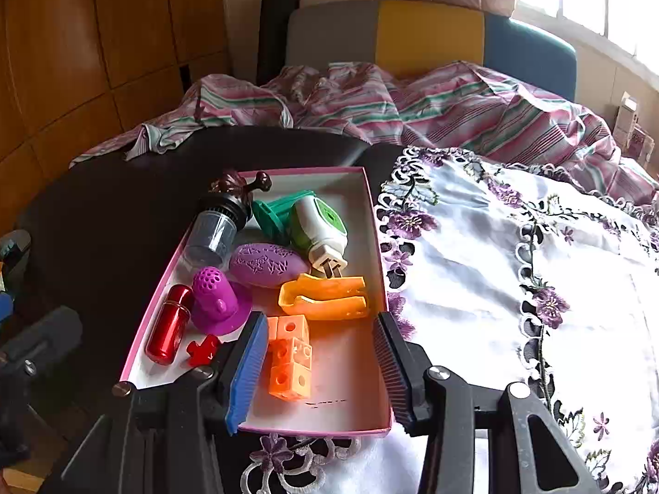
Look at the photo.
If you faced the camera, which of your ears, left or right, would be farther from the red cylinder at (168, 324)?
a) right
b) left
b)
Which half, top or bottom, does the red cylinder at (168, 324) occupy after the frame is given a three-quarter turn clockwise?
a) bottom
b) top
a)
